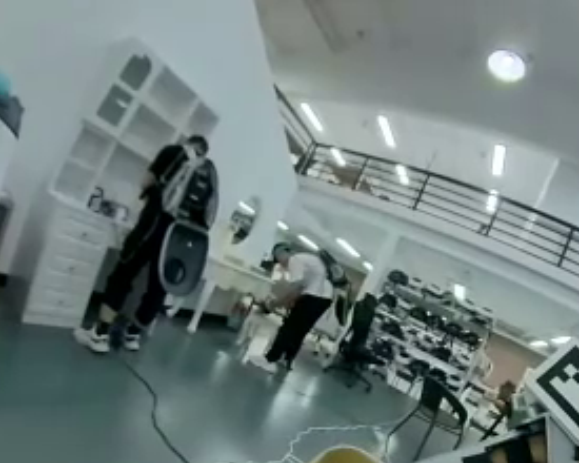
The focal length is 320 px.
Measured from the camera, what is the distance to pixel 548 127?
14.303ft

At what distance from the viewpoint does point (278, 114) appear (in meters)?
3.524

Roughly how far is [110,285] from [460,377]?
15.077 feet

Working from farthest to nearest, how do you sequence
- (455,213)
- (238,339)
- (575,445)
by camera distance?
(455,213) → (238,339) → (575,445)

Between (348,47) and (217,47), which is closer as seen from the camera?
(217,47)

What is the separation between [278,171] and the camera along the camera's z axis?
3.875 meters

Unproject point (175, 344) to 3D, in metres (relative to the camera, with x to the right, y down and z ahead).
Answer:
(-0.949, 0.871, 2.465)

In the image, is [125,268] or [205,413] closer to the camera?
[205,413]

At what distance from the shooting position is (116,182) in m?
2.341

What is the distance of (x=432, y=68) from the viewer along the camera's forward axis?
543.5 cm

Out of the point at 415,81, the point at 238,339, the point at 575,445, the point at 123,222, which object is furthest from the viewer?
the point at 415,81

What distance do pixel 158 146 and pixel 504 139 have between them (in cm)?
527.0

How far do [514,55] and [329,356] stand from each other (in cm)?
502.3

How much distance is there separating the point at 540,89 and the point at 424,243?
3292 millimetres

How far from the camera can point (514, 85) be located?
4584mm

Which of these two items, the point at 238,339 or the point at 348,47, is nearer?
the point at 238,339

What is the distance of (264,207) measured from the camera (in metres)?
3.837

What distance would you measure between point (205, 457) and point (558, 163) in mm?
6496

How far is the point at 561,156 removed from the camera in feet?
13.945

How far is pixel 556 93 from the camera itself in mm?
4161

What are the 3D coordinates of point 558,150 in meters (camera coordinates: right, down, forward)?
(4.270, -1.618, 4.278)

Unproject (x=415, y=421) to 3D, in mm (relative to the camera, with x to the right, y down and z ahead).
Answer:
(1388, 2090, 2927)

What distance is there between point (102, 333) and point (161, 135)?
4.862 ft
